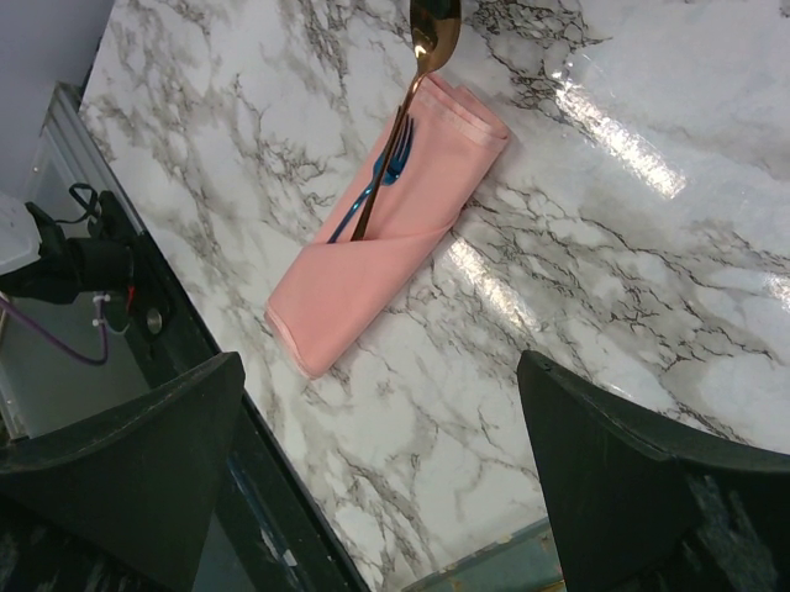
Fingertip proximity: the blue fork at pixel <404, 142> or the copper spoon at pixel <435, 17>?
The copper spoon
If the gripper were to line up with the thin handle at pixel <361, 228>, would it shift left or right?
Left
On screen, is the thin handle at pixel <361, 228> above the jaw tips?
Yes
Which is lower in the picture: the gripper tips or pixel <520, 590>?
Pixel <520, 590>
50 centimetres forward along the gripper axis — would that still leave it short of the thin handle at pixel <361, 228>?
No
